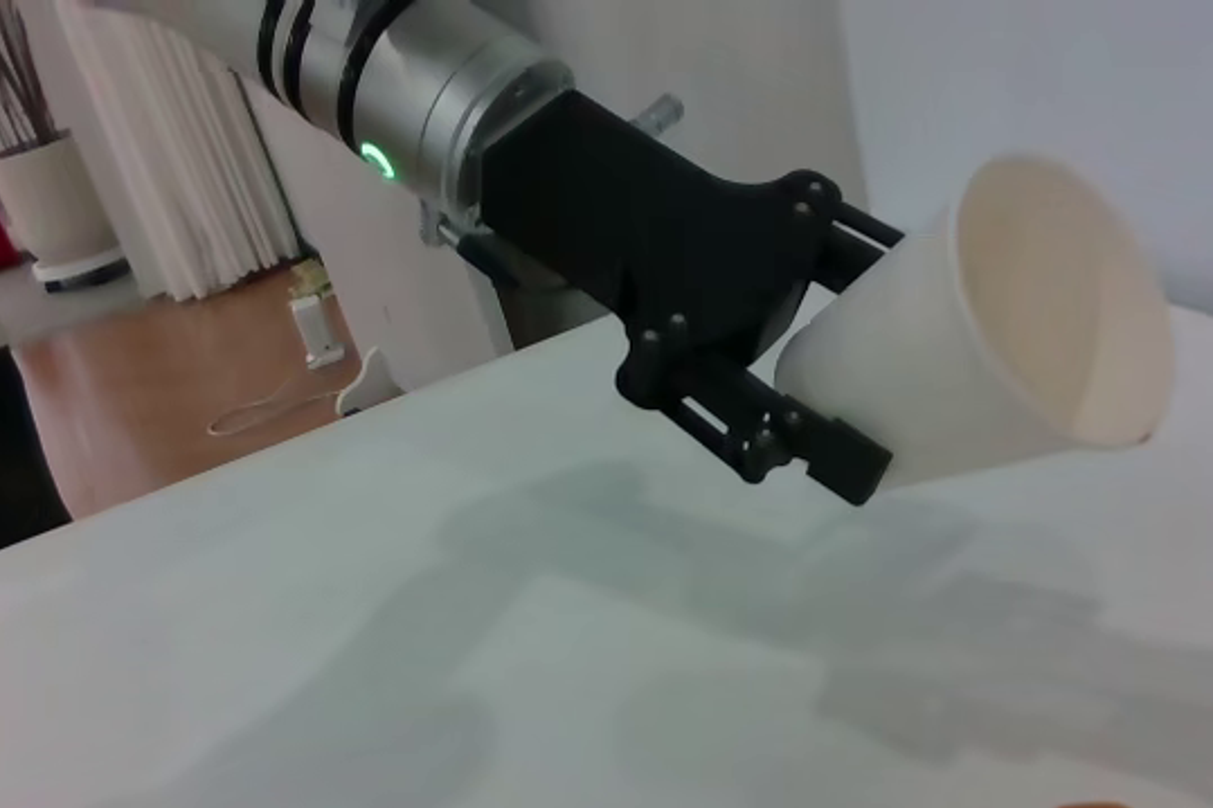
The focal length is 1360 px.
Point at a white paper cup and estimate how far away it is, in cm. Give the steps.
Pixel: (975, 376)
Endpoints: (896, 454), (1136, 240)
Size in the image = √((1136 - 896)² + (454 - 240)²) = 322 px
Physical size ≈ 8.4 cm
Depth = focal length × physical size / size in the image = 1360 × 8.4 / 322 = 35.5 cm
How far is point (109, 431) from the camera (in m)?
3.458
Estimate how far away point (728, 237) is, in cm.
38.5
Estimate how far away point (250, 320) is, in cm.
404.7
